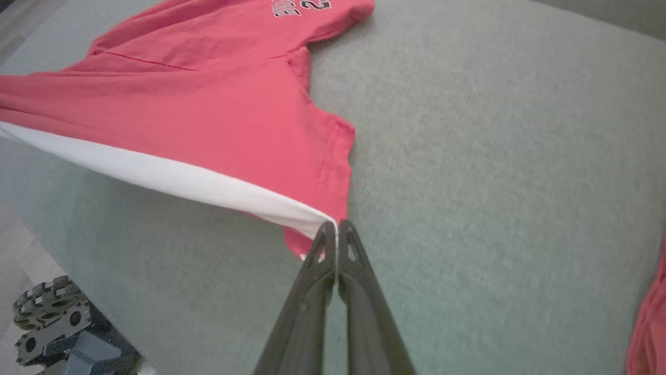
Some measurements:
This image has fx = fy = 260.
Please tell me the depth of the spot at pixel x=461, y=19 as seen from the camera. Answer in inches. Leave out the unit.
9.7

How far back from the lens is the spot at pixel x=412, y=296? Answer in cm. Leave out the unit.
16.9

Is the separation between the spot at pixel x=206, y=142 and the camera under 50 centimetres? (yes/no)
Yes

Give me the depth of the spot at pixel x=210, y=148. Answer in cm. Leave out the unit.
19.0

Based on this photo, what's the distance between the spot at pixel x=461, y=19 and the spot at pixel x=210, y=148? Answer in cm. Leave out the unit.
26.5

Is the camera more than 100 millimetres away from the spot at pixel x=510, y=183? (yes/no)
Yes

